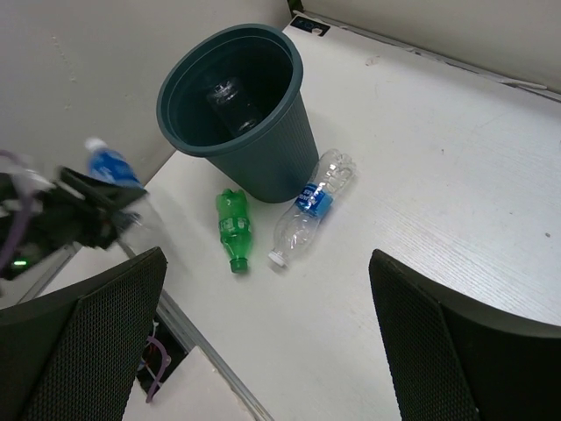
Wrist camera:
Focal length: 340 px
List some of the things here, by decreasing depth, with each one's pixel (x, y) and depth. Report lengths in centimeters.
- green plastic bottle: [231, 207], 64.9 cm
- dark green trash bin: [273, 161], 53.6 cm

